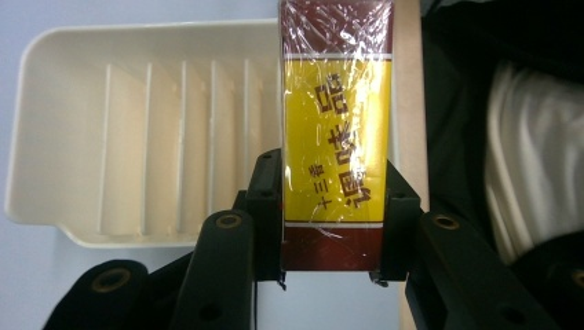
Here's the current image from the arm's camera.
1. What's the distance to pixel column 480, row 198 from the camera position? Report lengths in cm.
29.8
2. So how far is pixel column 65, row 79 from the yellow-and-red packet @ column 336, row 129? Report lengths in cm.
23.0
3. The yellow-and-red packet @ column 336, row 129 is how far from the camera? Report lengths in cm.
7.3
4. Find which of pixel column 51, row 156 and pixel column 564, row 228 lies farther from the camera.
pixel column 564, row 228
5. pixel column 240, row 250 further from lens than pixel column 165, row 116
no
6. Tell me the distance from the camera to pixel column 365, row 290. Report lengths in cm.
25.1
